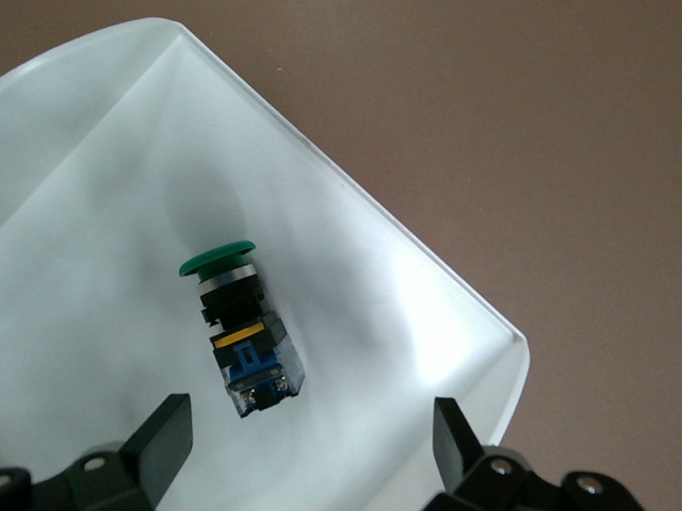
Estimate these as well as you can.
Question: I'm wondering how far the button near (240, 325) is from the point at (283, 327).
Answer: 34 millimeters

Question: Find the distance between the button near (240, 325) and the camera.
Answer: 187 millimeters

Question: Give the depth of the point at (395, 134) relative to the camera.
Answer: 291 millimeters

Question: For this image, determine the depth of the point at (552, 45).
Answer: 287 millimeters

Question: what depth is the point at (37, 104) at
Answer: 189 millimeters

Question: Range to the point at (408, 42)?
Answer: 290 millimeters

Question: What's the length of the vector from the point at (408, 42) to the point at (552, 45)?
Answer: 101 millimeters

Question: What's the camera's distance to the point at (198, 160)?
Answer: 225 millimeters

